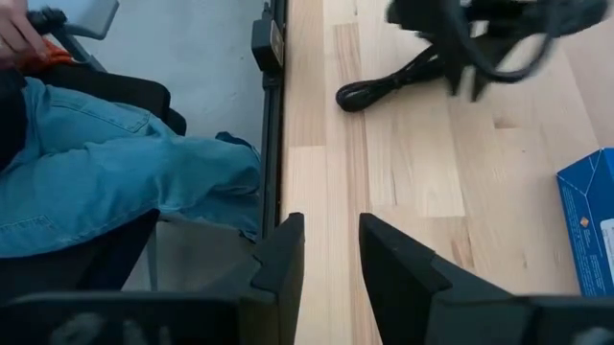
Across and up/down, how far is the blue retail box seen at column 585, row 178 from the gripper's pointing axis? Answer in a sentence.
To line the gripper up with the blue retail box seen at column 585, row 178 in its own frame, it should move 23.9cm right and 4.6cm down.

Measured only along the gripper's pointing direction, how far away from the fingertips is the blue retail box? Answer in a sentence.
Along the tool axis, the blue retail box sits beyond the tool tip by 16.2cm.

